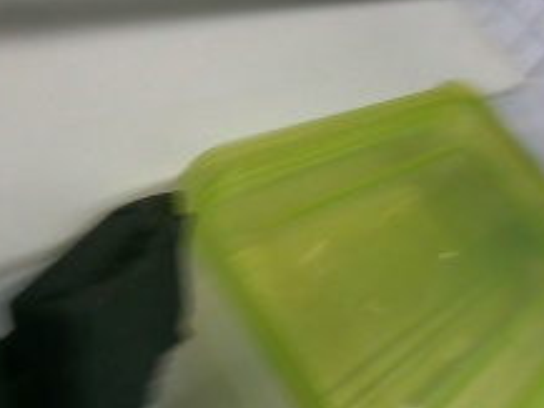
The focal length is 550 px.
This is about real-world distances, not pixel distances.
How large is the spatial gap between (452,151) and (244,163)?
11.5cm

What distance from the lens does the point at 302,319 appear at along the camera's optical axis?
0.594ft

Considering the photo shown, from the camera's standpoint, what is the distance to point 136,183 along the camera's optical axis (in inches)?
6.78

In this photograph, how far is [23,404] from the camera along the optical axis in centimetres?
6.9

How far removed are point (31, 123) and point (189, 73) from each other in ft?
0.191

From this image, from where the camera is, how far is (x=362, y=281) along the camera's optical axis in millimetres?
198

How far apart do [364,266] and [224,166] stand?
0.208ft

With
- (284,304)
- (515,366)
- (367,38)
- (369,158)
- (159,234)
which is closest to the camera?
(159,234)

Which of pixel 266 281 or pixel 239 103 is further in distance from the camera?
pixel 239 103

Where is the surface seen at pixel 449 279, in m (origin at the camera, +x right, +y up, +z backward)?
(0.073, -0.031, -0.215)

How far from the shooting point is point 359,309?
0.191m

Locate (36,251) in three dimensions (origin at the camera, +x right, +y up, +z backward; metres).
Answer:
(-0.060, -0.012, -0.151)

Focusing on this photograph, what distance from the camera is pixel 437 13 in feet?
1.004

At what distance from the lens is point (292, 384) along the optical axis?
0.169m

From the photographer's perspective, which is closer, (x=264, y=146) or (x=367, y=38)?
(x=264, y=146)

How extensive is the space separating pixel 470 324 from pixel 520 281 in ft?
0.135

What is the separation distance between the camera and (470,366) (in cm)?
19.6

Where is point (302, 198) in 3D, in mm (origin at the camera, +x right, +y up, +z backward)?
(12, 2, -207)

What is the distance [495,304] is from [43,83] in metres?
0.184

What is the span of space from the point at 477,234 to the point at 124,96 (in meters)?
0.155

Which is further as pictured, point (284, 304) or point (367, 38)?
point (367, 38)

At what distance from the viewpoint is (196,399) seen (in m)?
0.157

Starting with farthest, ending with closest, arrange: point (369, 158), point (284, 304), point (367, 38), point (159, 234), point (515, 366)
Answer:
point (367, 38) → point (369, 158) → point (515, 366) → point (284, 304) → point (159, 234)
